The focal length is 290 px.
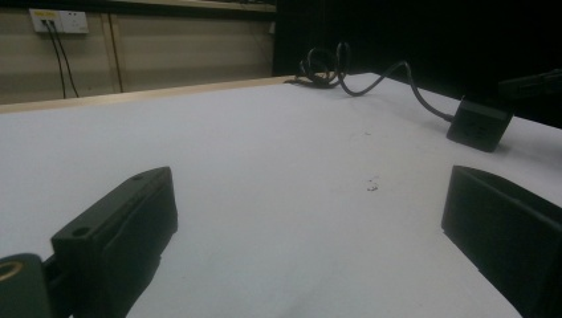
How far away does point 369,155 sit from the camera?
0.329 metres

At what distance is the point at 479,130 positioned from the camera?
36.6cm

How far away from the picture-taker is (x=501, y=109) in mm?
352

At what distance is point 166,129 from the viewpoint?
12.69 inches

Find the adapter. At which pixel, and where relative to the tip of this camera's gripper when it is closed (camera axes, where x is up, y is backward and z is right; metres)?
[479,123], offset (0.052, -0.249, 0.242)

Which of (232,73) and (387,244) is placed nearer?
(387,244)

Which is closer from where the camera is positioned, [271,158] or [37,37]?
[271,158]

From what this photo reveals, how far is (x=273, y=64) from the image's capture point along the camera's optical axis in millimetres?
1569

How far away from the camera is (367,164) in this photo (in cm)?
31.0

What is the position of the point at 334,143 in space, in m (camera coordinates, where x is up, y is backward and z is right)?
(0.019, -0.344, 0.064)

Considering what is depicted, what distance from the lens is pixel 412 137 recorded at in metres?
0.392

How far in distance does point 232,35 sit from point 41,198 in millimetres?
1511

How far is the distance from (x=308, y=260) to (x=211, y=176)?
0.382 feet

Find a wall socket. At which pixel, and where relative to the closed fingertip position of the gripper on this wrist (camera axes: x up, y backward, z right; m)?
(58, 21), offset (0.531, -0.974, -0.856)

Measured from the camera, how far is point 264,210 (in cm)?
22.7

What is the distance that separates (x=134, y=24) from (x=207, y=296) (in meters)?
1.417

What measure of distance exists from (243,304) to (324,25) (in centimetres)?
112.5

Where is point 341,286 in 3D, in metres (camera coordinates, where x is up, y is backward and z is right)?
(-0.078, -0.175, 0.037)

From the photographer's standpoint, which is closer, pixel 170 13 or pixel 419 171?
pixel 419 171
